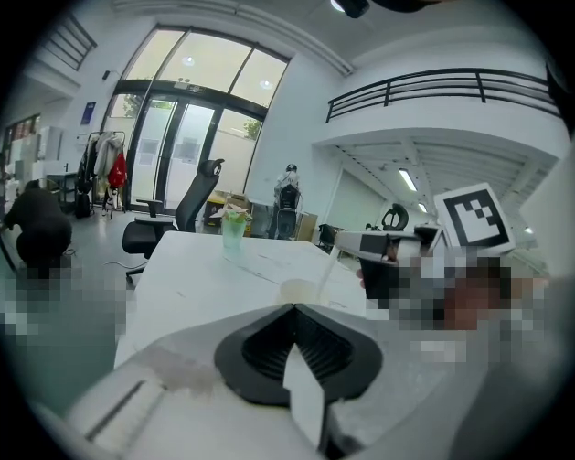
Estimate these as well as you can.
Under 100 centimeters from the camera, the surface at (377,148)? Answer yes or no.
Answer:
No
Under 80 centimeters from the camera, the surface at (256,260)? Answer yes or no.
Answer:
Yes
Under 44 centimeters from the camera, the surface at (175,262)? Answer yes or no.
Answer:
Yes
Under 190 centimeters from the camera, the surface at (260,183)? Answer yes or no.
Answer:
No
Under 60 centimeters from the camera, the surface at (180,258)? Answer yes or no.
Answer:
Yes
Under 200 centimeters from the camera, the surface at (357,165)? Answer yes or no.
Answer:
No
